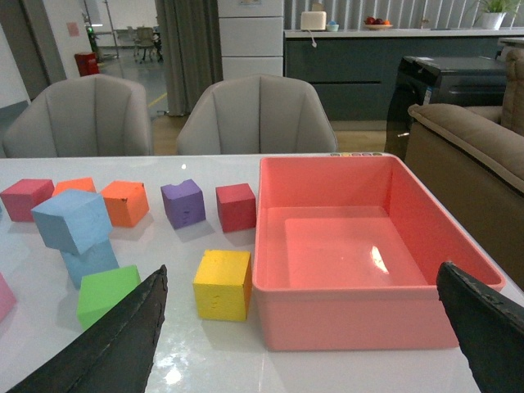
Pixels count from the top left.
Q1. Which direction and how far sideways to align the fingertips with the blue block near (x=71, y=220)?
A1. Left 9.4 in.

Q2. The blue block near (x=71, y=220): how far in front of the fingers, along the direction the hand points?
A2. 9.8 in.

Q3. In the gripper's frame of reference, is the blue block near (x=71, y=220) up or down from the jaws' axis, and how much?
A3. Down 5.8 in.

